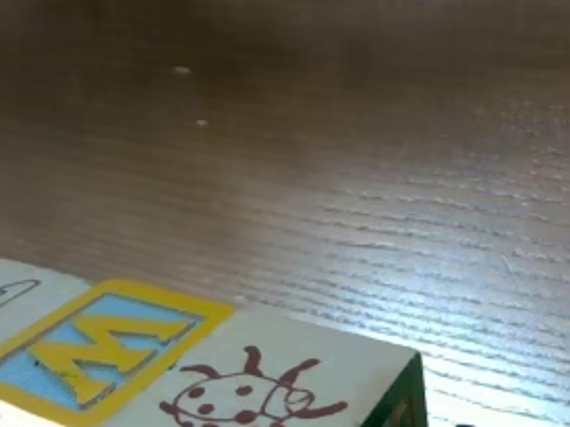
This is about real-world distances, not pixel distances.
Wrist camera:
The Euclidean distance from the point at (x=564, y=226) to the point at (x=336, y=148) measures 72 mm.
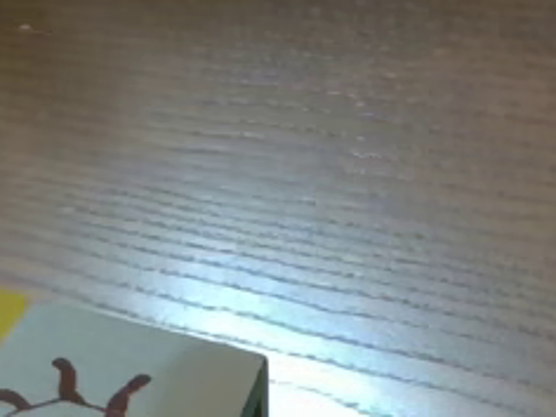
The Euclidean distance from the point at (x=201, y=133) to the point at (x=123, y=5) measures 44 mm.
